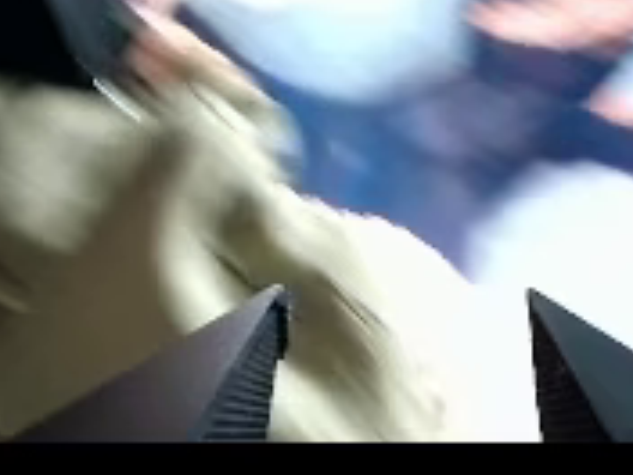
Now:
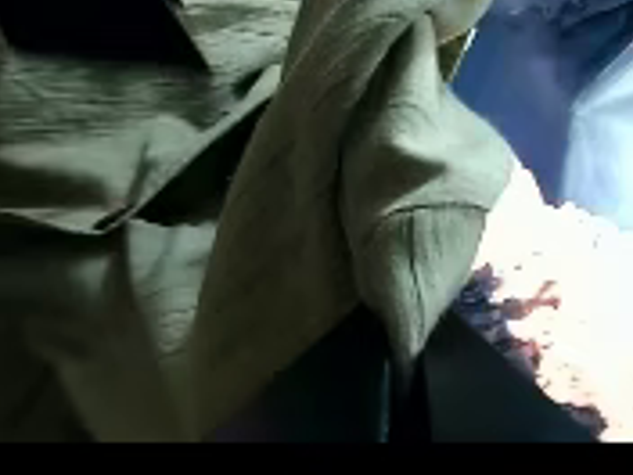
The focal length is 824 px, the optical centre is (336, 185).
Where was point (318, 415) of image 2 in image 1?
on the gripper
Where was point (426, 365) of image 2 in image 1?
on the gripper
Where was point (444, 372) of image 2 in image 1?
on the gripper
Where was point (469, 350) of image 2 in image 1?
on the gripper
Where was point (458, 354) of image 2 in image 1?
on the gripper
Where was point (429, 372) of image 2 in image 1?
on the gripper
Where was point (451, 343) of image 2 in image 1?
on the gripper
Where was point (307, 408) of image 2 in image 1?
on the gripper
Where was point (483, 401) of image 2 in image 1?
on the gripper
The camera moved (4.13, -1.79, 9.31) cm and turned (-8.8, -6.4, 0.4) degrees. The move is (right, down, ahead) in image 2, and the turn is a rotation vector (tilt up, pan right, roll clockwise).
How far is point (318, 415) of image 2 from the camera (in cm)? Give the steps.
In image 1: it moves with the camera, so can't triangulate
Depth by eye ≈ 10.8 cm
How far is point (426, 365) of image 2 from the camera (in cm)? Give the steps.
In image 1: it moves with the camera, so can't triangulate
Depth by eye ≈ 12.9 cm
